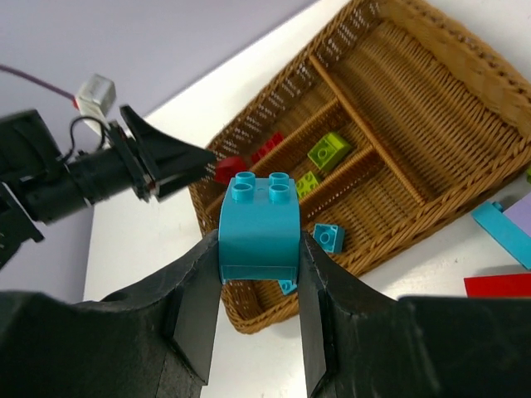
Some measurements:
**Need to know the nearer one: the cyan-blue brick at pixel (259, 232) or the green block at pixel (333, 148).**
The cyan-blue brick.

**To pick up the green block at pixel (333, 148), how wide is it across? A rough figure will do.**
0.05 meters.

**Any idea how wide the cyan-blue brick at pixel (259, 232) is? A rough figure will do.**
0.03 meters.

